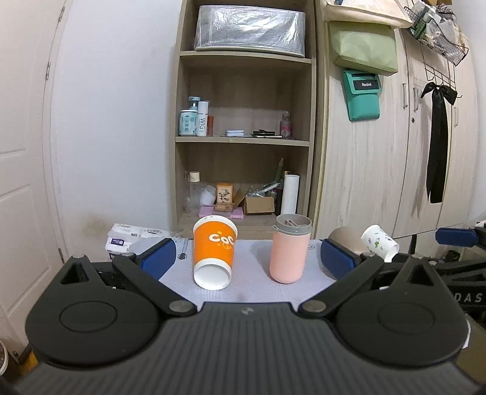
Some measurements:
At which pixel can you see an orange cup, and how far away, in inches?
(214, 251), 14in
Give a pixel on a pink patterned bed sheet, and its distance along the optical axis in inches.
Not in the image
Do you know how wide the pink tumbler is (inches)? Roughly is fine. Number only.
2
